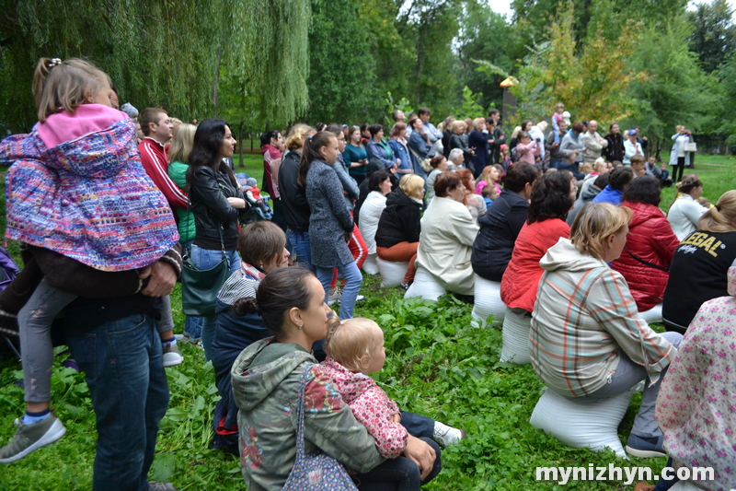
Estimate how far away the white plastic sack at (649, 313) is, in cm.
492.6
